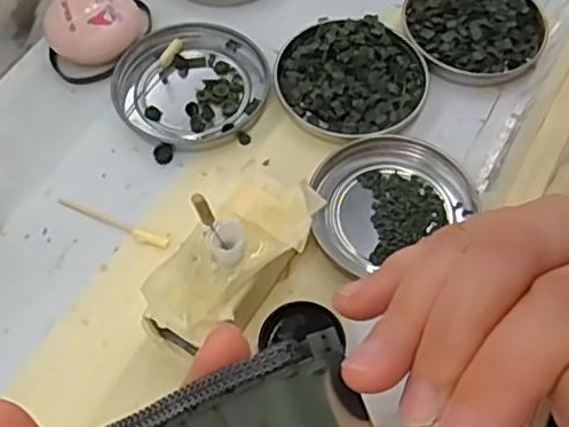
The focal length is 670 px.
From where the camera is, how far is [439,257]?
0.558 feet

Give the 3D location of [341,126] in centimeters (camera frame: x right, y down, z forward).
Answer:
(3.0, -4.4, 33.8)

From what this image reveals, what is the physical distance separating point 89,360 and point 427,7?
0.854ft

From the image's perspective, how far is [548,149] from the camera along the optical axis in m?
0.328

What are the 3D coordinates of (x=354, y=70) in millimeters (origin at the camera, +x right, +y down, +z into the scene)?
(36, -73, 341)

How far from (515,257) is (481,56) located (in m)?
0.225

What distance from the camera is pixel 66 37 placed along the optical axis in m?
0.351

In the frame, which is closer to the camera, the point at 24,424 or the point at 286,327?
the point at 24,424

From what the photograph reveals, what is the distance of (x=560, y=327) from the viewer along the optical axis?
0.141 metres

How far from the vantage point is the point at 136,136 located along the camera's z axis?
0.339m

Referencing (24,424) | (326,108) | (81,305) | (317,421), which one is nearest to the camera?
(317,421)

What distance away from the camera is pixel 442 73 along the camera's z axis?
14.04 inches

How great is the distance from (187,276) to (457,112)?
172mm

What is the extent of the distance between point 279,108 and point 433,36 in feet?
0.318

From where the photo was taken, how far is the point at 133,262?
1.005ft

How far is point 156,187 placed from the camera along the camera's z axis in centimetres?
32.6

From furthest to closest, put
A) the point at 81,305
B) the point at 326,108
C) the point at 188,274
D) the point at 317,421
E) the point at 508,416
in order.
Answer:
the point at 326,108, the point at 81,305, the point at 188,274, the point at 317,421, the point at 508,416

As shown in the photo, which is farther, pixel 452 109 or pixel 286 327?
pixel 452 109

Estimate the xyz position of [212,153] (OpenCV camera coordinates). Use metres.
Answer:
(-0.035, -0.030, 0.336)

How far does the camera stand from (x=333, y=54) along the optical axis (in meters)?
0.341

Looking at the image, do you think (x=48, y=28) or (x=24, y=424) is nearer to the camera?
(x=24, y=424)

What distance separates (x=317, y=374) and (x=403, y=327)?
0.94 inches

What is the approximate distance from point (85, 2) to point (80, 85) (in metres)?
0.044
